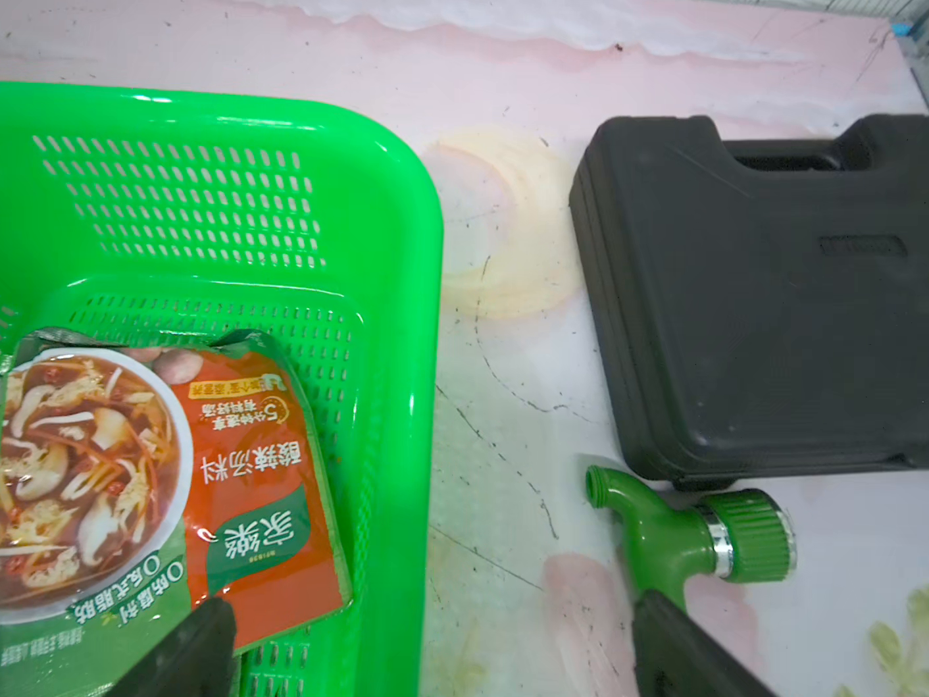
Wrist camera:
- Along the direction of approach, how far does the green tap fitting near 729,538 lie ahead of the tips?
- About 8.3 cm along the axis.
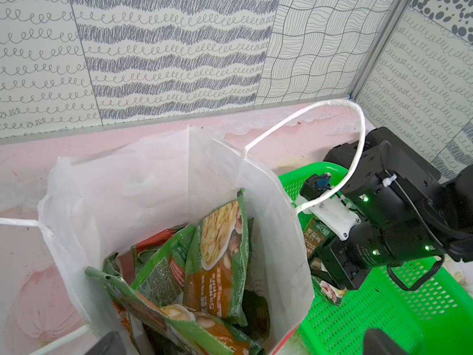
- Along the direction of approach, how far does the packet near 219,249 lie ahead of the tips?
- About 17.2 cm along the axis.
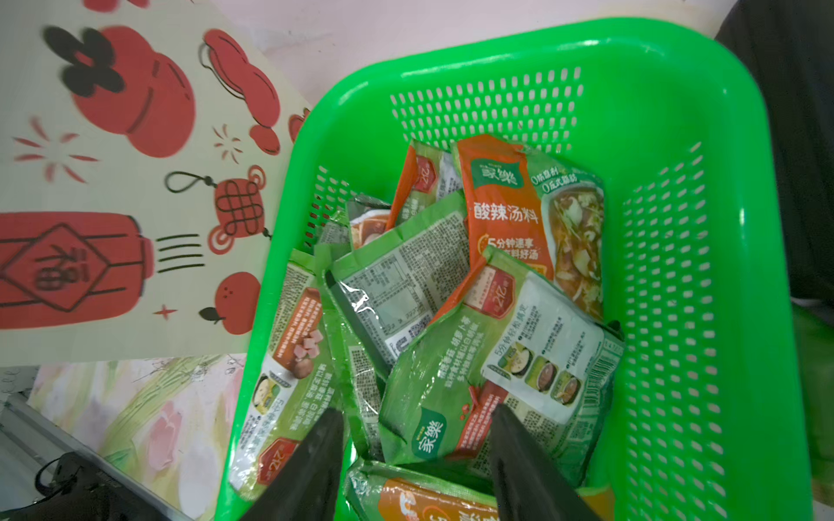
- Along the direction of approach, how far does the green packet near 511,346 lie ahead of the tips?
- About 6.0 cm along the axis.
